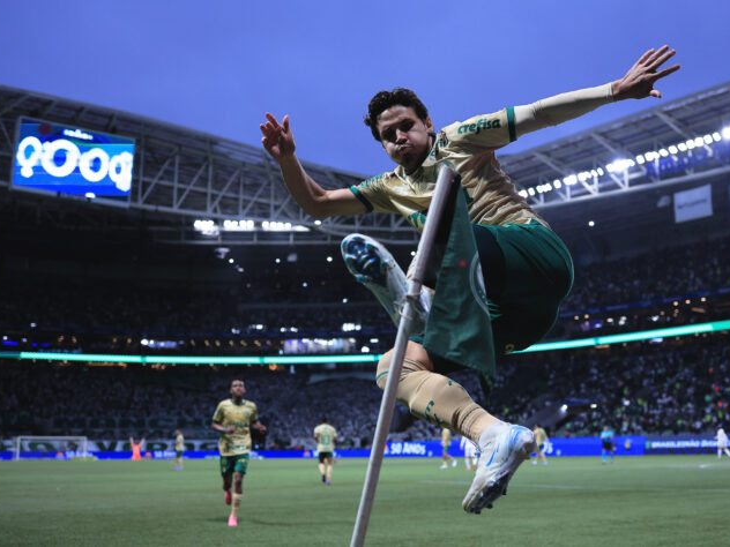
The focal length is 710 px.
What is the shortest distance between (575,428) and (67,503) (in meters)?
36.1

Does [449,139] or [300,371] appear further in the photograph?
[300,371]

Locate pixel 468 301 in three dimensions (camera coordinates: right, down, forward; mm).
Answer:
(381, 104, 2640)

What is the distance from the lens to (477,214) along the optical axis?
3.43 m

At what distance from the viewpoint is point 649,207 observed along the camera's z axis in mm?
46949

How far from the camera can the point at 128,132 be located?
111 ft

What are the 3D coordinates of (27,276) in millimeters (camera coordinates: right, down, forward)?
(-27092, 230, 56924)

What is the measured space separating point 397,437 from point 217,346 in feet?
59.6

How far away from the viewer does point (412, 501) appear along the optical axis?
13.0 meters

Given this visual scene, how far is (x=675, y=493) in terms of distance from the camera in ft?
43.0

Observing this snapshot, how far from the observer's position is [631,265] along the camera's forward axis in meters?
49.8

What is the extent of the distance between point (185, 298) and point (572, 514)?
5489 cm

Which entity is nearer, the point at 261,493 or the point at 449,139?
the point at 449,139

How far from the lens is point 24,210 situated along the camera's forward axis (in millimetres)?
47849

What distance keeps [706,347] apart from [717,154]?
17800mm

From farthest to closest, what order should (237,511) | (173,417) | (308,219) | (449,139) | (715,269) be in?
(173,417) → (715,269) → (308,219) → (237,511) → (449,139)

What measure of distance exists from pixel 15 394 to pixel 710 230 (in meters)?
49.1

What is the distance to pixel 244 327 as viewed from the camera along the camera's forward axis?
58.8m

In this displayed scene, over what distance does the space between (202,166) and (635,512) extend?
28788mm

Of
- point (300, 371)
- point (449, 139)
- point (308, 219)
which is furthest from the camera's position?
point (300, 371)

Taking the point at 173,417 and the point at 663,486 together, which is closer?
the point at 663,486

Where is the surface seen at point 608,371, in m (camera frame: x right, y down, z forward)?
(16.17, 6.49, 47.70)

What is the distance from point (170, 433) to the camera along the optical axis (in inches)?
1971
